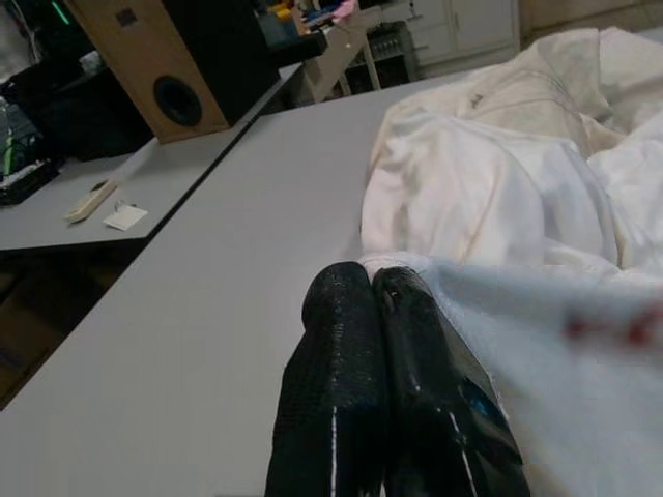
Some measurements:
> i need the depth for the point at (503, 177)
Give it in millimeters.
270
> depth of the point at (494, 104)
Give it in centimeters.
44.0
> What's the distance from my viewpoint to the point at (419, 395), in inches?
2.3
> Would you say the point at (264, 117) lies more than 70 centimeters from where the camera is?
Yes.
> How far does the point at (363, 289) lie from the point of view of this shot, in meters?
0.082
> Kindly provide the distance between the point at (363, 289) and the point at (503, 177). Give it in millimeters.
222
